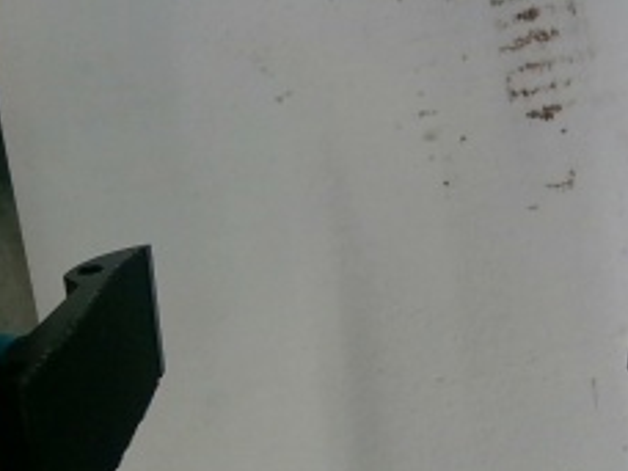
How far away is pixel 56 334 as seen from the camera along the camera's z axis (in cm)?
7.5

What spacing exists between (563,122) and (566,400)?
0.127m

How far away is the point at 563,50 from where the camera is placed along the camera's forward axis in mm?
271

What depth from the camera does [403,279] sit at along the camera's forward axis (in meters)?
0.269

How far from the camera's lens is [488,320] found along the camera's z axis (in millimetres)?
269

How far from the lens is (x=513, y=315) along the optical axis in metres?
0.269

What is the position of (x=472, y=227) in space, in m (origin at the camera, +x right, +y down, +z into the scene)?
(0.072, -0.004, 0.269)

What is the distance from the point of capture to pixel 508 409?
0.269 m

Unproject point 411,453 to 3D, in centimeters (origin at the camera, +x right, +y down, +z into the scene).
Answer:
(4.4, 9.8, 26.8)

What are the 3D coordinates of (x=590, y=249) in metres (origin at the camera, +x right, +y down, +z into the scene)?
(0.127, 0.006, 0.270)

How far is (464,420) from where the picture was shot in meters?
0.268

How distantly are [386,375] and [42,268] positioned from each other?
0.522 feet

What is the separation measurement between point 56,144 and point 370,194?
140 mm

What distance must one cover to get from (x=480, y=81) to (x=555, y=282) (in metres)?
0.098

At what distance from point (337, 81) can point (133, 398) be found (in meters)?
0.202

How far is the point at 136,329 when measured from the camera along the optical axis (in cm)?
9.7

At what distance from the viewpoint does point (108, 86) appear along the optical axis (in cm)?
26.7

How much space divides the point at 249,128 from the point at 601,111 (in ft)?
0.530
